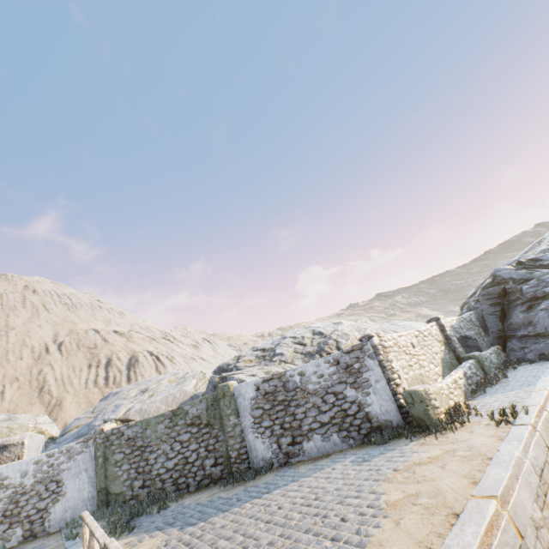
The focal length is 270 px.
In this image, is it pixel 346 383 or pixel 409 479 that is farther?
pixel 346 383

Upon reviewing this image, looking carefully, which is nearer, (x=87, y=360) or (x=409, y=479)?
(x=409, y=479)

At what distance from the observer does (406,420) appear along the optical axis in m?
8.78

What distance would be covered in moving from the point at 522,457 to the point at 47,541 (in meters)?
15.1

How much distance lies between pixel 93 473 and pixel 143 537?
6.18 meters

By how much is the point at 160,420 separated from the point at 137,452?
1.56m

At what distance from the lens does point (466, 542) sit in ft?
11.2

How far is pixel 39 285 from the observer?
229 ft

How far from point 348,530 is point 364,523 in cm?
29

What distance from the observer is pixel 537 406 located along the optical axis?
274 inches

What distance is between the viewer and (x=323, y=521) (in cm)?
523

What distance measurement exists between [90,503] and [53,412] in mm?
27618

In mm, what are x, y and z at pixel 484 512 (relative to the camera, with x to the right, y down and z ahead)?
(2931, 3326, 3836)

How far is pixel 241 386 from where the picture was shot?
422 inches

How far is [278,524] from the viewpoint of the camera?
18.6 feet

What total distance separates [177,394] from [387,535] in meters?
13.2

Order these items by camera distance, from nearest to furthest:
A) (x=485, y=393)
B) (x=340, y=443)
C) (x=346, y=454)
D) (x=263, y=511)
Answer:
(x=263, y=511)
(x=346, y=454)
(x=340, y=443)
(x=485, y=393)

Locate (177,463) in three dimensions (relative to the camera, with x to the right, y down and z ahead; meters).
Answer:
(-3.74, 7.34, 10.65)

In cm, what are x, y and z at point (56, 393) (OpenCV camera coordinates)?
(-2751, 1497, 3459)

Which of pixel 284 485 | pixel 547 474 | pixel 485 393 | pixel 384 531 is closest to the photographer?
pixel 384 531

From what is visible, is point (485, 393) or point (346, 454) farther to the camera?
point (485, 393)

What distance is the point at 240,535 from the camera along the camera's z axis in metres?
5.73

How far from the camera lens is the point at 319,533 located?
4.89 m
